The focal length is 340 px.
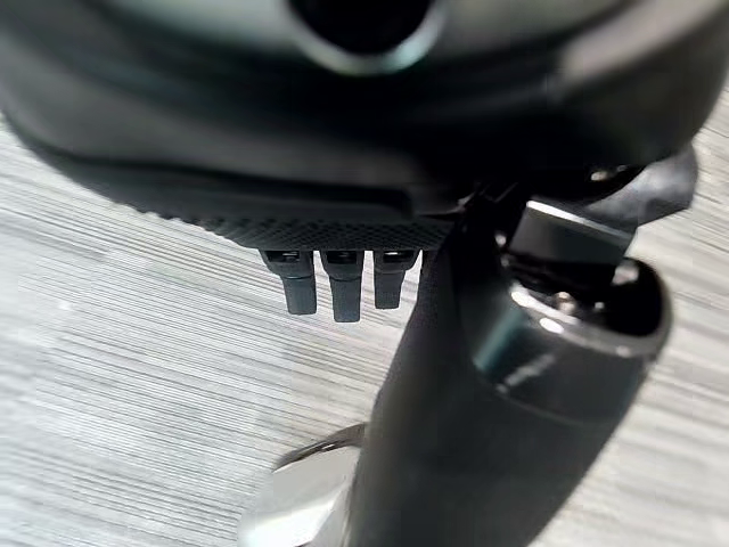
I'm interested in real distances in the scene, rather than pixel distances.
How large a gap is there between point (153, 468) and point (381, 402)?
56.8cm

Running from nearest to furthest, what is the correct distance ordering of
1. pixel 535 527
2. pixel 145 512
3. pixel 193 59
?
pixel 193 59
pixel 535 527
pixel 145 512

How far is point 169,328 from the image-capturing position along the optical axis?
538 millimetres

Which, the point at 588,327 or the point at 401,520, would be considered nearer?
the point at 588,327

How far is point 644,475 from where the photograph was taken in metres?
0.589

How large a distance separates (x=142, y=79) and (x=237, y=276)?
56.7cm

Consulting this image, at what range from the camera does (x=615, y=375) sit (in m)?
0.052

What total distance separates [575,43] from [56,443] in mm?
703

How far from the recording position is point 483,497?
62 mm

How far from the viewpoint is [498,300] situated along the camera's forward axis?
0.180ft

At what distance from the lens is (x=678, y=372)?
26.11 inches

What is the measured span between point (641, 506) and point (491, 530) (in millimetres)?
736

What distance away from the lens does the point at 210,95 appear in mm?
46

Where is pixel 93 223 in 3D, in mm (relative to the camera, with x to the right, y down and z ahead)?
(-468, -98, 564)

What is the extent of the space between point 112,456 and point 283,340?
0.281m

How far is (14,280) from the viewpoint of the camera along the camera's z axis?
0.526m

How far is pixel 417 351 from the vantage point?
0.232 feet

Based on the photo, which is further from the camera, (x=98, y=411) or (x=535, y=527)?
(x=98, y=411)

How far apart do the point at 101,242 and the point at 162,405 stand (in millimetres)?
282

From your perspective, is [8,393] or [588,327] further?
[8,393]

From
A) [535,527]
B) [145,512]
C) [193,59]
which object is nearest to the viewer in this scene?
[193,59]

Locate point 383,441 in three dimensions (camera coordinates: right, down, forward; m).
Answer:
(0.001, 0.038, 0.082)

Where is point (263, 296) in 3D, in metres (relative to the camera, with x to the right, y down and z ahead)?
(-0.193, 0.021, 0.570)
